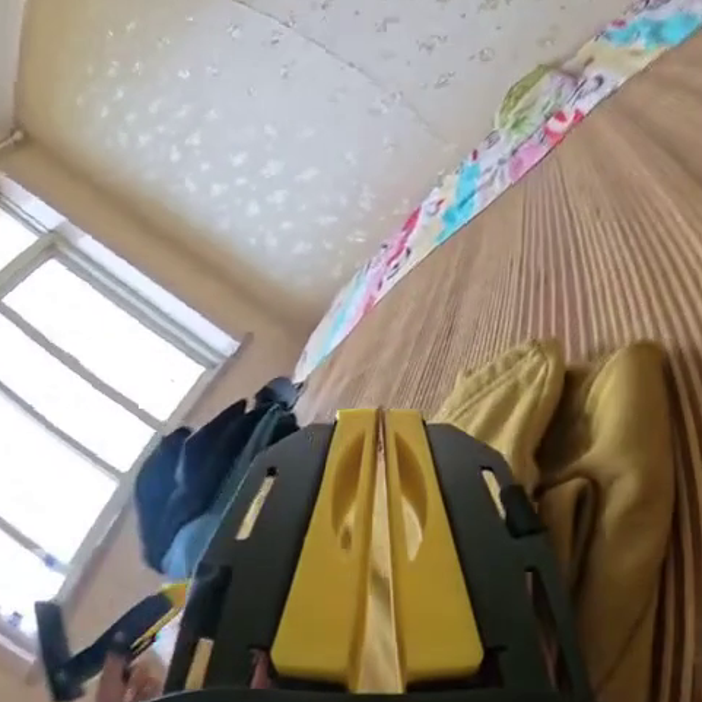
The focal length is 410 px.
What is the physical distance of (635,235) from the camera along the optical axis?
31.5cm

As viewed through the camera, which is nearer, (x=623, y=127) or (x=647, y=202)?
(x=647, y=202)

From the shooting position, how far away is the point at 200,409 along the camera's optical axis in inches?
90.38

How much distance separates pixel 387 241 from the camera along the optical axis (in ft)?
7.10

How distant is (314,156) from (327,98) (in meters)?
0.32

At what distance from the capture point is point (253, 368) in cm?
258.2

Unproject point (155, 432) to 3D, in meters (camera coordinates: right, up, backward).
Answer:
(-1.186, -0.456, -2.287)

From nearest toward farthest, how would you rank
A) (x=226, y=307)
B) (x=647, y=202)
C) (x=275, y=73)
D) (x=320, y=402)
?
(x=647, y=202) < (x=320, y=402) < (x=275, y=73) < (x=226, y=307)

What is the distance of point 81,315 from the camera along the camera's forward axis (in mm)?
2429

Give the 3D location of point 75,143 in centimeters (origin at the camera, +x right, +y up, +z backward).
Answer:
(-192.0, 152.7, -237.6)

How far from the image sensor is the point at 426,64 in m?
1.56

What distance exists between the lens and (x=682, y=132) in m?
0.34

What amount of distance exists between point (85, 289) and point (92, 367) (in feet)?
2.04

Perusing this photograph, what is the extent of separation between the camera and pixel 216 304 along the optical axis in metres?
2.68

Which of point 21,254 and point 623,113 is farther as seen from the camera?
point 21,254

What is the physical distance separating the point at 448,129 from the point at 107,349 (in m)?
2.33

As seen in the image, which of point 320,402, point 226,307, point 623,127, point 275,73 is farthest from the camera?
point 226,307

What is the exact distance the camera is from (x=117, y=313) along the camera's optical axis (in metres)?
2.58

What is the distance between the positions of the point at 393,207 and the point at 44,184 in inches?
98.34

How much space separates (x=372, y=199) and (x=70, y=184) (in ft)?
7.35

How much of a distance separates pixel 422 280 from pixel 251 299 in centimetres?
206.5

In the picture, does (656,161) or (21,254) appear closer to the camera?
(656,161)

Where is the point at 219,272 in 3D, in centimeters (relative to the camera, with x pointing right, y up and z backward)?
(-90.0, 55.7, -276.0)
